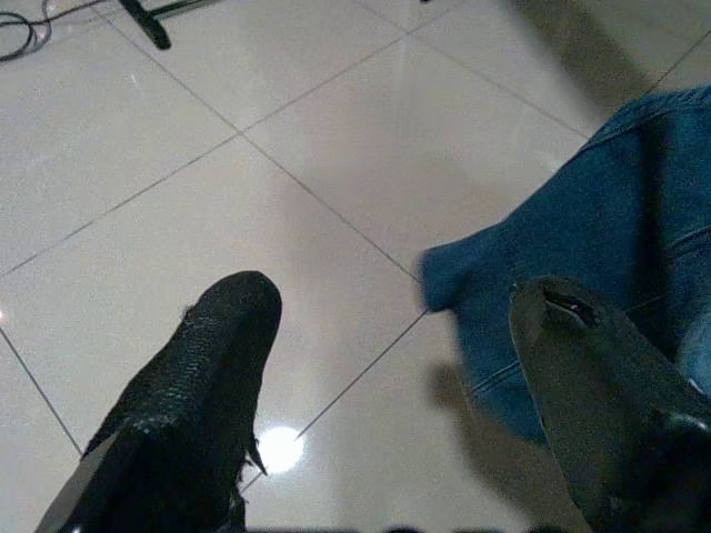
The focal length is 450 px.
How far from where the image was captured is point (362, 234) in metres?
0.82

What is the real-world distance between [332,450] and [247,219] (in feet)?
1.41

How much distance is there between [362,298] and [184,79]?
2.180 feet

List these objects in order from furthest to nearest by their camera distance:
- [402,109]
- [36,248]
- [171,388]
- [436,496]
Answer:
[402,109] → [36,248] → [436,496] → [171,388]

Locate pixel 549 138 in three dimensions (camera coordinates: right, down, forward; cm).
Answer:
(40.3, -27.2, 95.7)

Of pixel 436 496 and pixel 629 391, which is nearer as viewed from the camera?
pixel 629 391

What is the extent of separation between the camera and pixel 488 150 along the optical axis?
0.94m

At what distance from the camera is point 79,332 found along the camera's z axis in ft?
2.31

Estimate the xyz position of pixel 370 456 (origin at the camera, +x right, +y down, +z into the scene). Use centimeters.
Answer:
(1.5, 26.6, 63.1)

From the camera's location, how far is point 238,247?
2.625 feet

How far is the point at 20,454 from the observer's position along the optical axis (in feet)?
2.00

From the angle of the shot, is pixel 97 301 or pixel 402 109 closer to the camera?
pixel 97 301

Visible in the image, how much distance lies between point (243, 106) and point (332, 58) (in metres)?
0.25

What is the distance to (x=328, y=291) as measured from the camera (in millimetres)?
759

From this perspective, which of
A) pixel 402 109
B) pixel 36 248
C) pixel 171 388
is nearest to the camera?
pixel 171 388

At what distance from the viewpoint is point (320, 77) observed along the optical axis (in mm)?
1028

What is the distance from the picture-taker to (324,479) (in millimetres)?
616

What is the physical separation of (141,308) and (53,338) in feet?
0.44

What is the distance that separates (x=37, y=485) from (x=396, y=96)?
932 millimetres

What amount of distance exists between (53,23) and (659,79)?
1461 millimetres

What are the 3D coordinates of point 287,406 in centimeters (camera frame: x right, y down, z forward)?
(-10.6, 20.6, 66.1)

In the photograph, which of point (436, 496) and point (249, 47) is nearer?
point (436, 496)

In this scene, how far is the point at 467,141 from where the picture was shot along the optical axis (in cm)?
94.4
